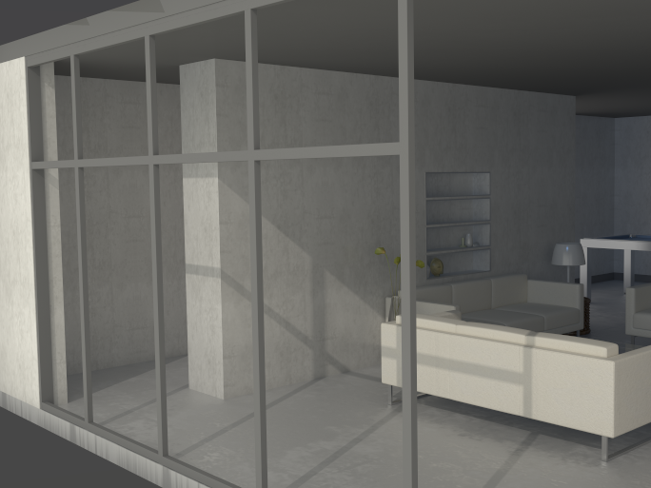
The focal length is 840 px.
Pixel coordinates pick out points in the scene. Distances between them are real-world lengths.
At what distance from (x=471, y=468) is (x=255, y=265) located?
173cm

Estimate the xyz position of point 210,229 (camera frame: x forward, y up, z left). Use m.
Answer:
(6.33, 0.11, 0.84)

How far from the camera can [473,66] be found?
6.60 meters

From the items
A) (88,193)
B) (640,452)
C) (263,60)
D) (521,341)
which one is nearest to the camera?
(640,452)

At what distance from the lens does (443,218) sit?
8.13 metres

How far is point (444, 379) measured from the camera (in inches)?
220

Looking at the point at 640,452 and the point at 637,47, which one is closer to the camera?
the point at 640,452

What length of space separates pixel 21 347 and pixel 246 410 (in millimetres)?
1777

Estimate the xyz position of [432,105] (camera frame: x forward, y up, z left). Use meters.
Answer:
(7.64, 1.27, -0.98)

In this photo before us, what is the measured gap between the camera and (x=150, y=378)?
23.3 ft

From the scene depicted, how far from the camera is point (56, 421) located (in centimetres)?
602

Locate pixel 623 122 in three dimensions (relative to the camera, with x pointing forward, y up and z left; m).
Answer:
(12.56, 1.86, -4.54)

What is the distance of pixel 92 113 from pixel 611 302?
6.72 meters

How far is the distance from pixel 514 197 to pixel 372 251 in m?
2.04

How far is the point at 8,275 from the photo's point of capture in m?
6.53

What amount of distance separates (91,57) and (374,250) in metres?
2.75

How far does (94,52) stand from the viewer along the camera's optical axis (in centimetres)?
586

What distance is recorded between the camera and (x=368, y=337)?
727 centimetres

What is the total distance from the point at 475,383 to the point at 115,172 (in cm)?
380

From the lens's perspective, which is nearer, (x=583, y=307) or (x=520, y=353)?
(x=520, y=353)

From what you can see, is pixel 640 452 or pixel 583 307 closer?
pixel 640 452

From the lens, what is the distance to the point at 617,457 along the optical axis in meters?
4.77

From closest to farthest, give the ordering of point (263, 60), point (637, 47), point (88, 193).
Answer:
point (637, 47) < point (263, 60) < point (88, 193)
